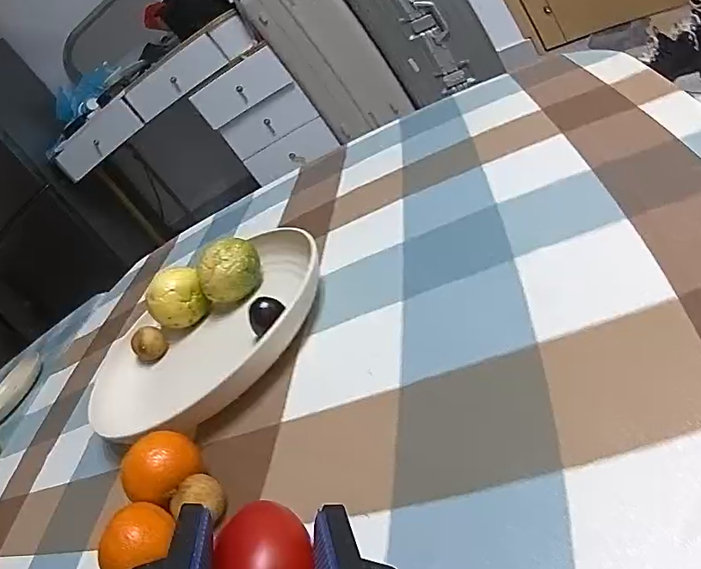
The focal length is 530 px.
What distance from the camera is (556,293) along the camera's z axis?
231 millimetres

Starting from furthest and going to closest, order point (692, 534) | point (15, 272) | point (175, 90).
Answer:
point (15, 272) > point (175, 90) > point (692, 534)

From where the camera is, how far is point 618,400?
0.559 ft

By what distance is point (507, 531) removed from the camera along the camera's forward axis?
15.3 centimetres

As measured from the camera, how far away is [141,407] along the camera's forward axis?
0.346m

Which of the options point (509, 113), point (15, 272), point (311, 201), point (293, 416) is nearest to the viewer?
point (293, 416)

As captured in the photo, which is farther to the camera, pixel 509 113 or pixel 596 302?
pixel 509 113

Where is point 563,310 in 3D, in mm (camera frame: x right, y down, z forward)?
(94, 8, 220)

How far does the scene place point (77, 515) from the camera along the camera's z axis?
28.6 centimetres

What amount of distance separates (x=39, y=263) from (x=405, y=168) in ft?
7.475

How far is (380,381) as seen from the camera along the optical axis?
0.808 ft

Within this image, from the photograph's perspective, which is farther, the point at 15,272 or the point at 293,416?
the point at 15,272

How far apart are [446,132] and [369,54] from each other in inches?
54.18

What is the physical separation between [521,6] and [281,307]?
223.2cm

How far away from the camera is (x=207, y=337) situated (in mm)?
377

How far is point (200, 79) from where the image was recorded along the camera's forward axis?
1.752 metres

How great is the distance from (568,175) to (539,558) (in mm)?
235

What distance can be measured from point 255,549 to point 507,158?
0.327 meters

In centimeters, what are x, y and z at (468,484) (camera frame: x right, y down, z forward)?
(4.4, 6.9, 17.6)

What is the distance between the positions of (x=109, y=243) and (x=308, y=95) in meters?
1.069

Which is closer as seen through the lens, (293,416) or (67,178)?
(293,416)

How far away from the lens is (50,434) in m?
0.419

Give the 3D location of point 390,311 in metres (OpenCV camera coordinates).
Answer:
(0.022, 0.014, 0.287)
